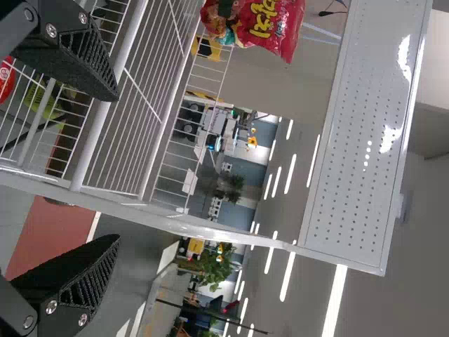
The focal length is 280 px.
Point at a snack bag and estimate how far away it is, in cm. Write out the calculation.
Pixel: (269, 24)
Edges: (239, 14), (298, 32)
Apparent size = sqrt((298 - 239)**2 + (32 - 14)**2) = 62 px
True size ~ 12.6 cm
Distance from the camera = focal length * true size / apparent size = 280 * 12.6 / 62 = 56.9 cm
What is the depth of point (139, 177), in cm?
57.0
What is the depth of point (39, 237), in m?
1.80
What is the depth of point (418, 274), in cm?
216.2
